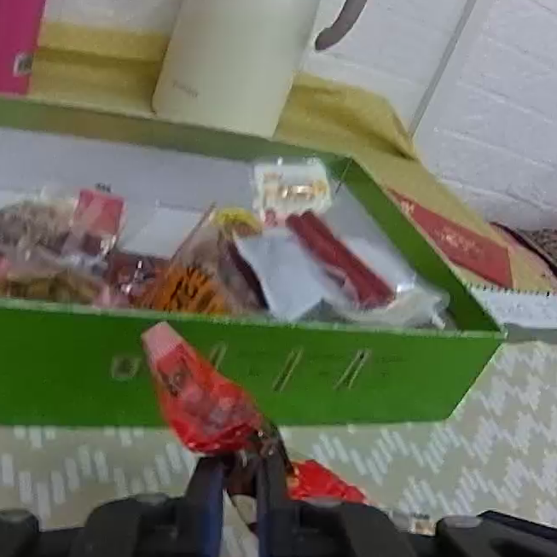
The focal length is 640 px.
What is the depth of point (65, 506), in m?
0.238
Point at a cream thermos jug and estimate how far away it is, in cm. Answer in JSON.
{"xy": [248, 8], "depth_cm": 52.7}
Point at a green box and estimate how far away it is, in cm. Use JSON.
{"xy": [21, 359], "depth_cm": 23.4}
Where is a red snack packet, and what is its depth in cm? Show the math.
Location: (211, 413)
Edge pixels: (167, 421), (213, 368)
Size in pixels = sqrt((213 - 167)**2 + (421 - 368)**2) = 70 px
Real size ~ 1.8 cm
Distance = focal length * real size / size in pixels = 640 * 1.8 / 70 = 16.5 cm
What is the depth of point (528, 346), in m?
0.478
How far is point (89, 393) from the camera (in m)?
0.258
